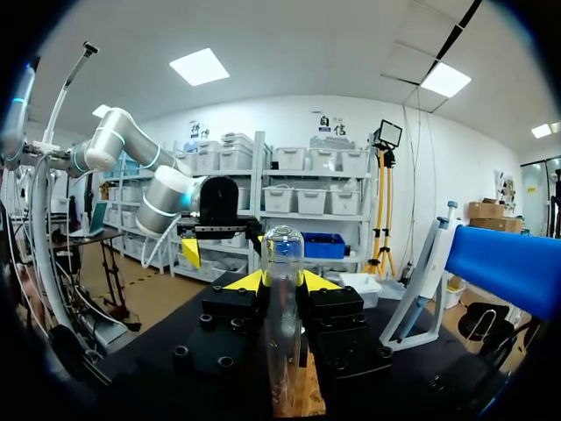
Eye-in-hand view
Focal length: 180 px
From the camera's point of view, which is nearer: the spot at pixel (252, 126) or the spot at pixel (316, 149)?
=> spot at pixel (316, 149)
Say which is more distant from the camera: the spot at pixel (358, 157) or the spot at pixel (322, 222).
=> spot at pixel (322, 222)
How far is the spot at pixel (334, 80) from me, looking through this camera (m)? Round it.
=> 1.9
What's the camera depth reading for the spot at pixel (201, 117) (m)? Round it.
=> 2.6
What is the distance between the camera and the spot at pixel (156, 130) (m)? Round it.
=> 2.7
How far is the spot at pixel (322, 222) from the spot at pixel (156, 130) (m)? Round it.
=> 3.4
